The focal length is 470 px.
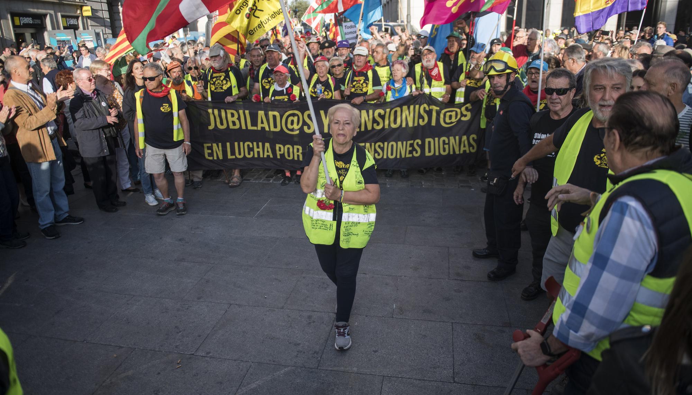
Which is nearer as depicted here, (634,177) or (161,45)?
(634,177)

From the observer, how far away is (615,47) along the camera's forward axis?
26.3 ft

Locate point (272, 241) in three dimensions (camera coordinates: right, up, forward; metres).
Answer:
(-0.84, -0.51, 5.48)

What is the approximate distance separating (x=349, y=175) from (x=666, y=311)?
7.40ft

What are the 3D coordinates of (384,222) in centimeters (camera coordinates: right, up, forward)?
(48, -31, 595)

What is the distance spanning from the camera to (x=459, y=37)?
897cm

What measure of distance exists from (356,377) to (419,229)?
8.88 ft

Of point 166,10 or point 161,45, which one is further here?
point 161,45

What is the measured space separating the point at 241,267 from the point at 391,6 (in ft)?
153

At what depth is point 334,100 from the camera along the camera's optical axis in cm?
739

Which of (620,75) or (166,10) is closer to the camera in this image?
(620,75)

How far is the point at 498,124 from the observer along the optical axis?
4.43 metres

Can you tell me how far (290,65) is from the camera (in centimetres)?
869

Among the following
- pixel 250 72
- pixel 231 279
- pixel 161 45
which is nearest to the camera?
pixel 231 279

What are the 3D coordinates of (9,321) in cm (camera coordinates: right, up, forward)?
(-288, -106, 407)

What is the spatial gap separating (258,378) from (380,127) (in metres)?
5.02

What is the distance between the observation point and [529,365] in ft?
6.60

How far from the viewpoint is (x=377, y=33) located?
15633 mm

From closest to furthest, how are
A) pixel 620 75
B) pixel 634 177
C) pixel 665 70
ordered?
1. pixel 634 177
2. pixel 620 75
3. pixel 665 70

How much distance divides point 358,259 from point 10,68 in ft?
15.4

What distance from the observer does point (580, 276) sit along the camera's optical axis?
1.88m

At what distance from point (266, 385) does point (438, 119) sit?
5.33 meters

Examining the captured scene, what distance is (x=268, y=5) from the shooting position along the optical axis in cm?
567
